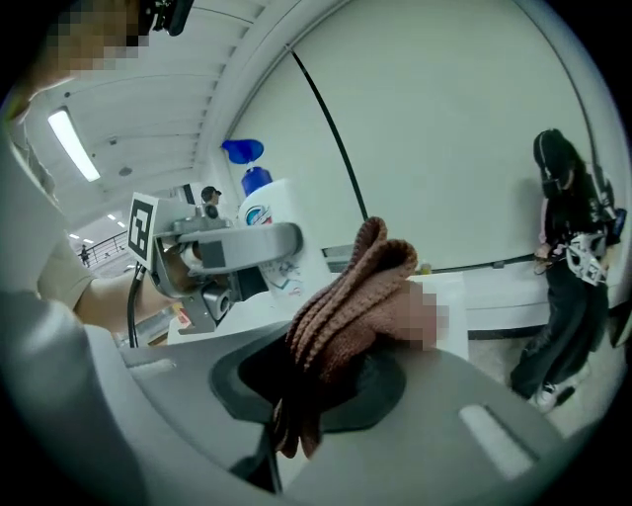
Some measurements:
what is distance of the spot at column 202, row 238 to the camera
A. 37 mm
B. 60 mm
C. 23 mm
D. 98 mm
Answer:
D
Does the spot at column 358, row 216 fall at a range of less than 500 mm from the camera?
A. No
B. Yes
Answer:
A
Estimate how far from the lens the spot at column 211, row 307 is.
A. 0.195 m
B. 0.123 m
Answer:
B
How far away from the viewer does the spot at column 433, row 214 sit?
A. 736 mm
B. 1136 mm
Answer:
A
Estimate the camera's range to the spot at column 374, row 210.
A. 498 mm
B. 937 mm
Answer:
B
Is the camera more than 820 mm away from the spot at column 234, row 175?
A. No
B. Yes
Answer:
B
